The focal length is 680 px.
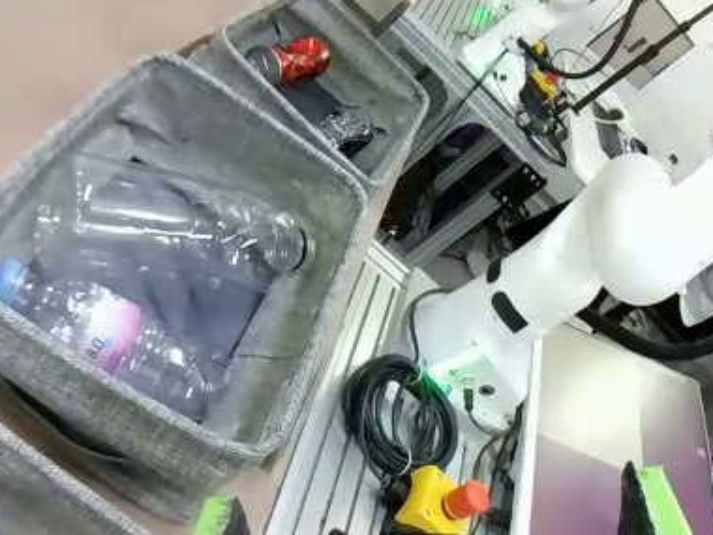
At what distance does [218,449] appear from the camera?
1.161 feet

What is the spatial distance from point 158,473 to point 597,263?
1.812ft

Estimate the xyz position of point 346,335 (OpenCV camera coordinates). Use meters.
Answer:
(-0.013, 0.085, 0.859)

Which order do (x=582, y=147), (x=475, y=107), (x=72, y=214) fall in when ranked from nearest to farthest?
(x=72, y=214) → (x=475, y=107) → (x=582, y=147)

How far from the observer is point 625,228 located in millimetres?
699

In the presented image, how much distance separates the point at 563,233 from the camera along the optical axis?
2.636 ft

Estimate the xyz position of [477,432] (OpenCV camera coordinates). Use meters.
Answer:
(0.165, 0.226, 0.903)

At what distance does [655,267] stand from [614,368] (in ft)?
1.570

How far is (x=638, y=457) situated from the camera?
96.9 centimetres

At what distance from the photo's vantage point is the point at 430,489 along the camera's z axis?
0.720 meters

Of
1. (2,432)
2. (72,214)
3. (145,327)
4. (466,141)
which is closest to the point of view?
(2,432)

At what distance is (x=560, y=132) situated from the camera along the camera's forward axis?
1.925m

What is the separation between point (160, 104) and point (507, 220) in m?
1.714

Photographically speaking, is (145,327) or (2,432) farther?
(145,327)

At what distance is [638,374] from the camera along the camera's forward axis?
112.8cm

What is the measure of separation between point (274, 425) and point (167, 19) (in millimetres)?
521

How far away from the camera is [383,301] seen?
0.950m

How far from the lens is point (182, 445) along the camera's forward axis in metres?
0.355

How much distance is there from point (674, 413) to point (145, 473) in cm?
98.3

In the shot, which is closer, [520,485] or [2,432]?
[2,432]

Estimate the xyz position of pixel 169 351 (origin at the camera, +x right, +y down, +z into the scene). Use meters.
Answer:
(-0.129, 0.056, 0.454)

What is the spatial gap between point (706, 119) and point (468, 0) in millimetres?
1435

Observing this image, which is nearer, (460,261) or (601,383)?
(601,383)
